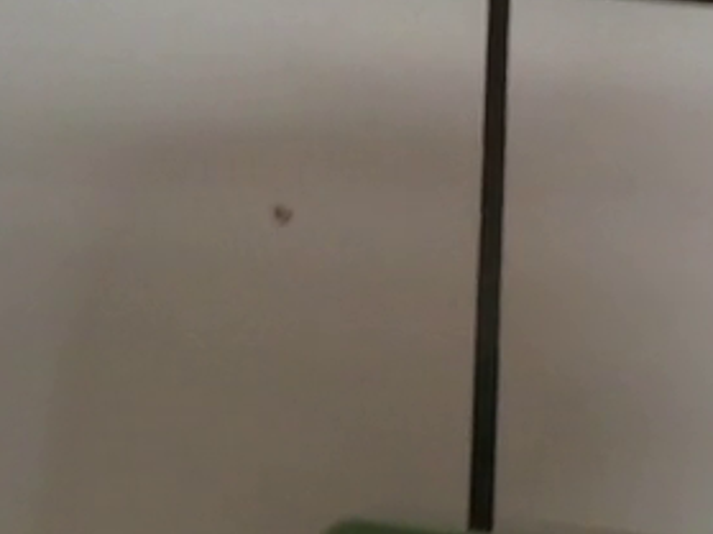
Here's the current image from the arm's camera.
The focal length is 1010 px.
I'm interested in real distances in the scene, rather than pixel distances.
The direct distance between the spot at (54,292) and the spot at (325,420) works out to 4.4 centimeters.
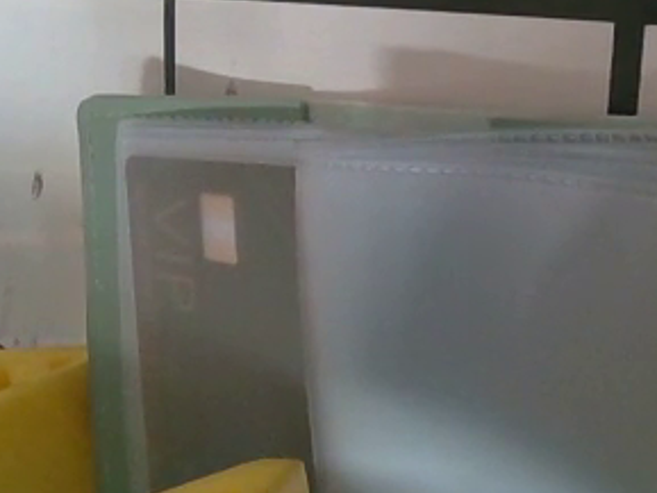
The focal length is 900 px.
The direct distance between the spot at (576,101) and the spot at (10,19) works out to 16.9 centimeters.
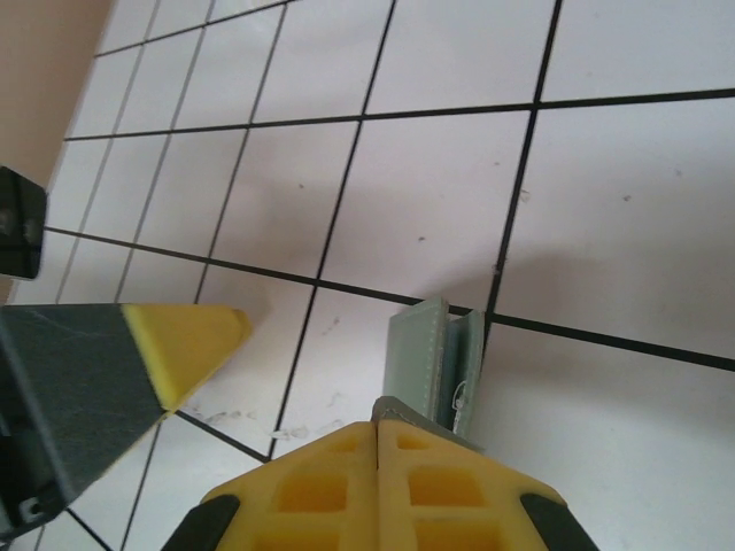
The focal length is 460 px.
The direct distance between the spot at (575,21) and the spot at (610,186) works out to 8.5 centimeters.
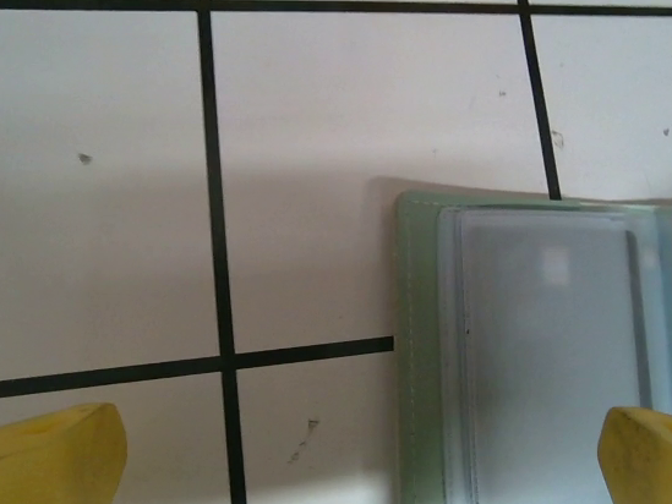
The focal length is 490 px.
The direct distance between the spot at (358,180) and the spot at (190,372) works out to 6.8 centimeters.
